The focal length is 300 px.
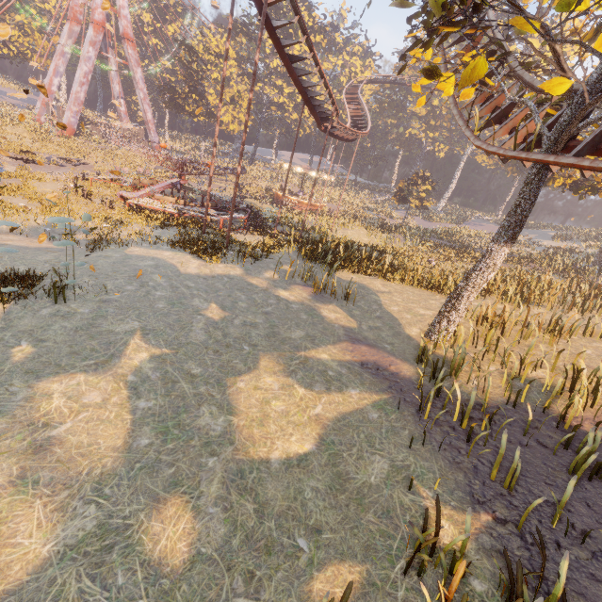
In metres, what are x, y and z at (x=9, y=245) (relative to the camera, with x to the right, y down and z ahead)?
(-10.83, -2.06, 11.21)

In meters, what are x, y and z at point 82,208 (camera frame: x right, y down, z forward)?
(-13.03, -5.50, 17.98)

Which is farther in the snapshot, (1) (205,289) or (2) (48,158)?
(2) (48,158)

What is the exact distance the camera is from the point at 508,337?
12185 mm

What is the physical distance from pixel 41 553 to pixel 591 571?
761 cm

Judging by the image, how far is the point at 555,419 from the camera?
754 cm

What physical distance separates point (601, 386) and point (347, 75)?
9371 cm

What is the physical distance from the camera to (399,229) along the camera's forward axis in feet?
120

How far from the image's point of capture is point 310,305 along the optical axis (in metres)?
12.7

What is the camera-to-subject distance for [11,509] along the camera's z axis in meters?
4.08

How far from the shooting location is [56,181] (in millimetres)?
21764

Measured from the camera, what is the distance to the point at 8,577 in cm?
351

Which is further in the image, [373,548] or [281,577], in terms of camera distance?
[373,548]

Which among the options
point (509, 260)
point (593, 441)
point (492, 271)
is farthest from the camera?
point (509, 260)

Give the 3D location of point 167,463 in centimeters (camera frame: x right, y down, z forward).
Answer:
(-230, 279, 517)

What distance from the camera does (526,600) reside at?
3.66 metres

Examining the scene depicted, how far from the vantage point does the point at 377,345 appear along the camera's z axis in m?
10.6

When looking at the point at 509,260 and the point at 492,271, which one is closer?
the point at 492,271

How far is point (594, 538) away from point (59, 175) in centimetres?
3278

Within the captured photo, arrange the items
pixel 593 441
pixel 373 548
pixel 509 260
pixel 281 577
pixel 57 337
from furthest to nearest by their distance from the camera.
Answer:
pixel 509 260, pixel 57 337, pixel 593 441, pixel 373 548, pixel 281 577

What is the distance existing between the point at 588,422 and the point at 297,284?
10.8 m

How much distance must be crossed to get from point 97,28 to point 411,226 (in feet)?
169

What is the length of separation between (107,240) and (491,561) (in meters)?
15.6
